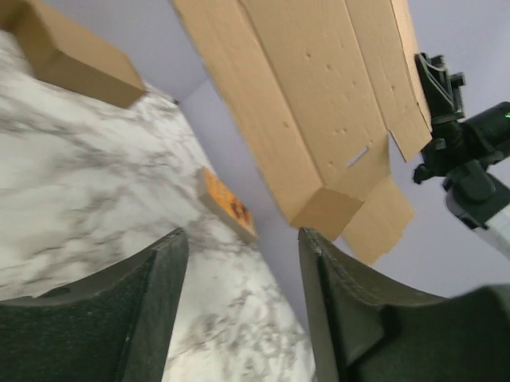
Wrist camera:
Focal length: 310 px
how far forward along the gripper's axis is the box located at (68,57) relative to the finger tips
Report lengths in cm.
30.9 cm.
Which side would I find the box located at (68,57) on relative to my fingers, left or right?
Left.
